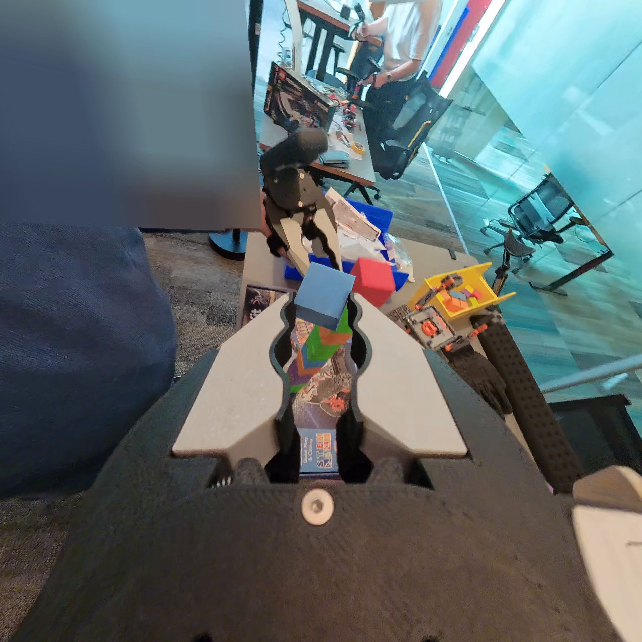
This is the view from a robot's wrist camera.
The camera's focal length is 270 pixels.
Input: At what distance from the camera does point <594, 19> appear?
Output: 205.7 centimetres.
Input: At what distance from the camera does point <369, 278> appear?
Output: 19.1 centimetres.
Input: At what distance from the camera does point <457, 193> appear?
Output: 356.1 centimetres.
